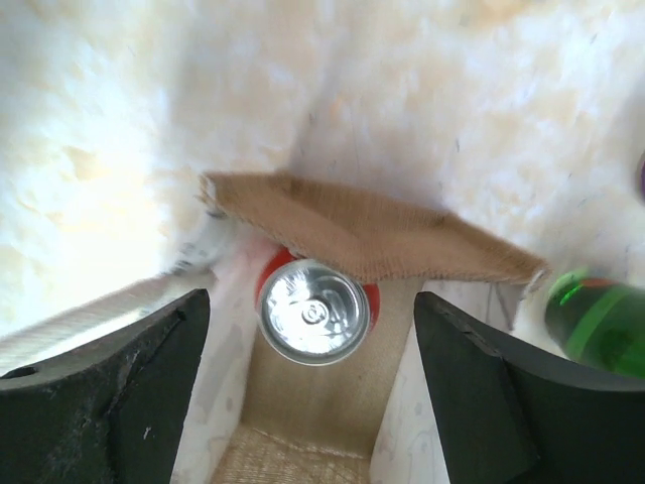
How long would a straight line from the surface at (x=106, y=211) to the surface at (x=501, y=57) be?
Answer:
Looks like 31.6 cm.
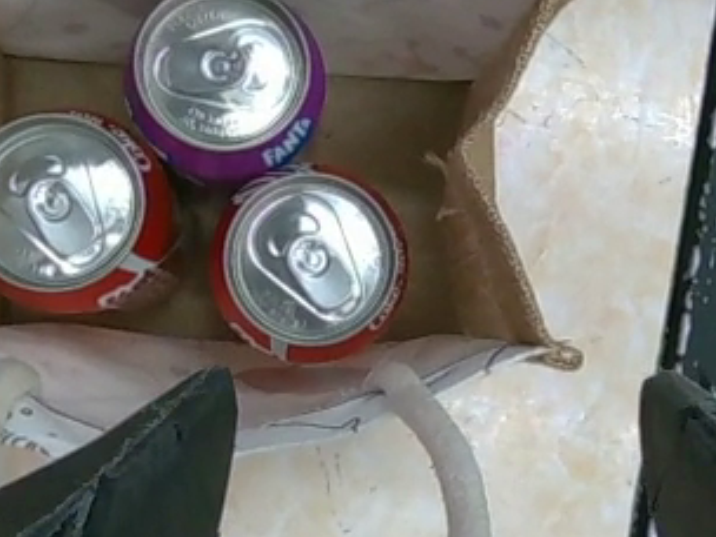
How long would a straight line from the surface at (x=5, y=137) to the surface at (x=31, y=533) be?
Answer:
Looks like 22.0 cm.
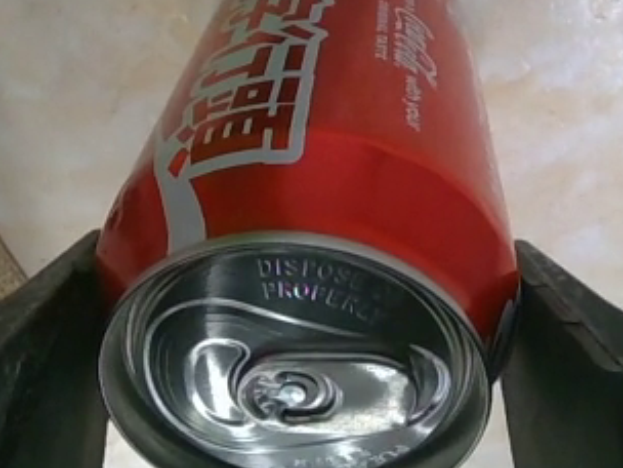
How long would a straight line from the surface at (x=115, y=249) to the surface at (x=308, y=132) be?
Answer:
Looks like 3.1 cm.
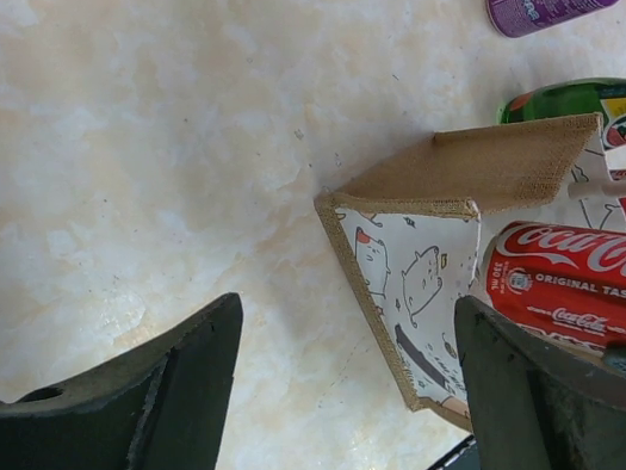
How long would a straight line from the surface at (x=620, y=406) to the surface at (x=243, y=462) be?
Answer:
Looks like 33.9 cm.
